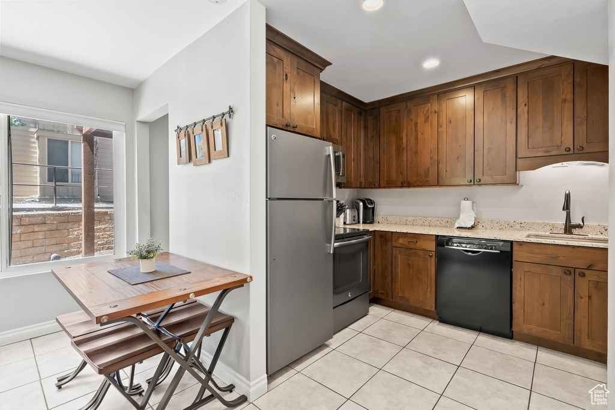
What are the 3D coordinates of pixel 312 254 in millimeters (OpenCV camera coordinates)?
(42, 406, 2359)

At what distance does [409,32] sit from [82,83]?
3.27m

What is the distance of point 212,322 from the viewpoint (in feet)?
6.17

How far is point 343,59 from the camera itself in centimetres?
272

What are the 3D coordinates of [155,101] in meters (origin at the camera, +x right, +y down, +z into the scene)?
(-1.56, -1.07, 2.98)

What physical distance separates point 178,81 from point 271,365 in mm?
2486

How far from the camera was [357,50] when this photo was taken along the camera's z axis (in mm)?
2545

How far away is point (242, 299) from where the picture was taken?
1.95 metres

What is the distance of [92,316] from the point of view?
1.23 m

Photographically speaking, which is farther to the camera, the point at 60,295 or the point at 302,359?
the point at 60,295

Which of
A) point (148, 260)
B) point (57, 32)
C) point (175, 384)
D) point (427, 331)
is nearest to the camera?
point (175, 384)

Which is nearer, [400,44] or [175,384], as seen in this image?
[175,384]

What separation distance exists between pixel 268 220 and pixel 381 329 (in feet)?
5.78

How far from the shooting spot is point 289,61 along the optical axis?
7.74 feet

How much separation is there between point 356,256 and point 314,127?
140 cm

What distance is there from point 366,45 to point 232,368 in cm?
276

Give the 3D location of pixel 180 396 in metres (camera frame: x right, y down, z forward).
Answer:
(-0.84, 1.27, 1.92)

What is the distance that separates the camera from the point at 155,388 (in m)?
1.99

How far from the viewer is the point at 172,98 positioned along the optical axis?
2.70 metres

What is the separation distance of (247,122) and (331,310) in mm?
1769

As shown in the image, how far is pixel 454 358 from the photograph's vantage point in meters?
2.37

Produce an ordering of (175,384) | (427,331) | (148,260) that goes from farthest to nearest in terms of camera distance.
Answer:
(427,331)
(148,260)
(175,384)

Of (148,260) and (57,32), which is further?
(57,32)
